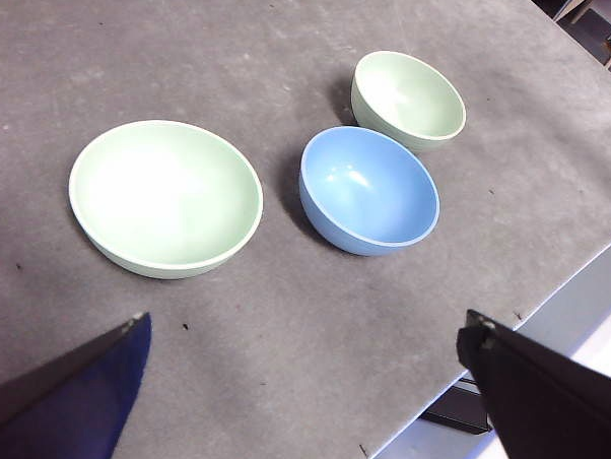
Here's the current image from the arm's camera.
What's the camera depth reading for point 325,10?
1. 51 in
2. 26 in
2.
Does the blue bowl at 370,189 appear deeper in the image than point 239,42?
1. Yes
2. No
2.
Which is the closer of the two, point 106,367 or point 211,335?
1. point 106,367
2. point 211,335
1.
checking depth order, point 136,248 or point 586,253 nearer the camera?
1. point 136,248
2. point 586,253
1.
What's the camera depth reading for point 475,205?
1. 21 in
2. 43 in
1.
